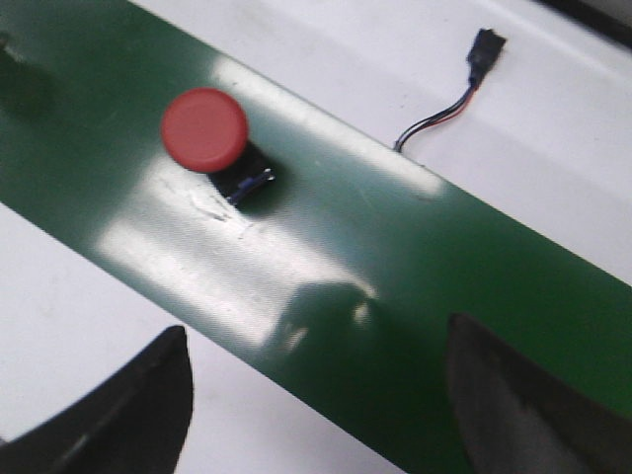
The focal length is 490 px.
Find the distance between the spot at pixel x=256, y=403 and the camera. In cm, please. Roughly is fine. 33 centimeters.
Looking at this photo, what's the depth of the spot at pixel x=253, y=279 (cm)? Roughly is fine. 27 centimeters.
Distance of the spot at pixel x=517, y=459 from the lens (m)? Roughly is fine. 0.08 meters.
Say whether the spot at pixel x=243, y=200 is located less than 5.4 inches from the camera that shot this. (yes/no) No.
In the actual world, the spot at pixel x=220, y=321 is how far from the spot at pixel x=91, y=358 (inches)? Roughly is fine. 5 inches.
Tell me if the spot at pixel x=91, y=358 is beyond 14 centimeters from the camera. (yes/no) Yes.
